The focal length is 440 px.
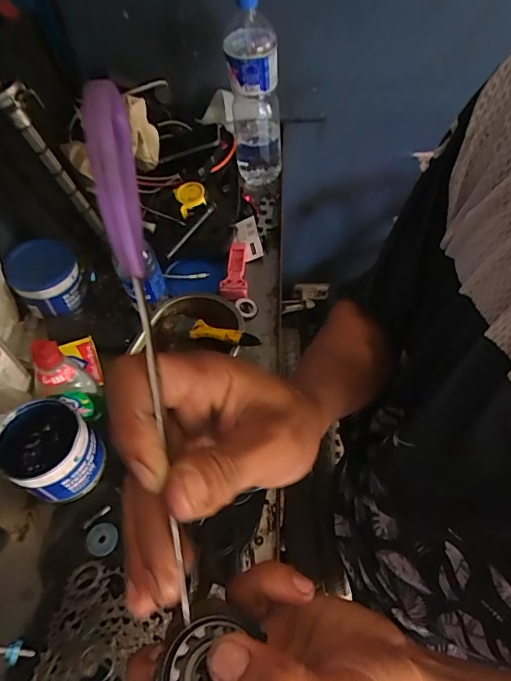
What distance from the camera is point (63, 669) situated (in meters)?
0.436

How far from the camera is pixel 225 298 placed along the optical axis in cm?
73.9

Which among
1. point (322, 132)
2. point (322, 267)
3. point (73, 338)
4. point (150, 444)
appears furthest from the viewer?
point (322, 267)

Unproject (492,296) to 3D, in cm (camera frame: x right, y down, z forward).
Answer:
(12.6, -2.3, 23.1)

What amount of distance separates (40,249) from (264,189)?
0.457 m

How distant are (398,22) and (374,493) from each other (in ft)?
3.222

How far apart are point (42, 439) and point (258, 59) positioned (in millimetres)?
650

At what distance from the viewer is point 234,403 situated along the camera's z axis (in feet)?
0.676

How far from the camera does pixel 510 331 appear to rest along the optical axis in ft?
0.710

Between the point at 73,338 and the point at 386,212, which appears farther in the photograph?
the point at 386,212

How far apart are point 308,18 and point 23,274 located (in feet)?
2.070

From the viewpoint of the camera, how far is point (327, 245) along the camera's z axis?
118.0 centimetres

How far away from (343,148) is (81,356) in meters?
0.749

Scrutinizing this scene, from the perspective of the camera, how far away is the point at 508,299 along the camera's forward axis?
222 millimetres

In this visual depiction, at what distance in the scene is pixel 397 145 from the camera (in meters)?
1.096

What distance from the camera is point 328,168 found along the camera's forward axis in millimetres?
1034

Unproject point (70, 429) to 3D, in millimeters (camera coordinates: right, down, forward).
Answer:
(-247, 121, 591)

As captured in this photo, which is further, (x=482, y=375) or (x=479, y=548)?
(x=479, y=548)

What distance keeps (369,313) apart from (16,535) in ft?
1.668

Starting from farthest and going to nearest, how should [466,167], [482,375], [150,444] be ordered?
[466,167] > [482,375] > [150,444]

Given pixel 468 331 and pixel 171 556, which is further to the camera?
pixel 468 331

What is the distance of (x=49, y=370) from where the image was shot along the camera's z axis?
1.736 feet

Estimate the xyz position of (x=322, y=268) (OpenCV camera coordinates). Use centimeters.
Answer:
(21.0, -22.0, 137.7)
